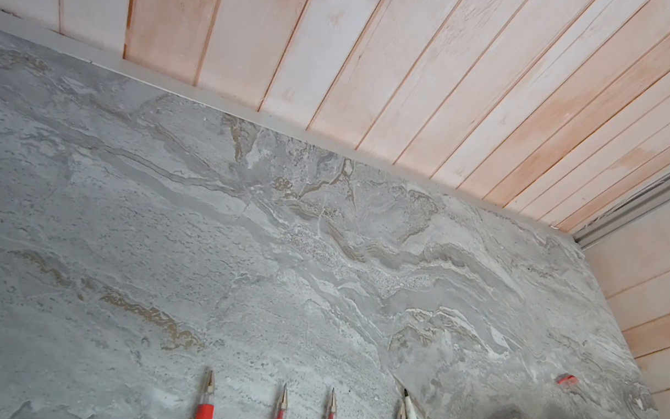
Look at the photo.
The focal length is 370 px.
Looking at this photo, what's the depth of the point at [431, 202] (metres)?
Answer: 0.522
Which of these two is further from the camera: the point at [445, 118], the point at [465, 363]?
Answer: point at [445, 118]
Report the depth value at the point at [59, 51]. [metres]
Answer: 0.351
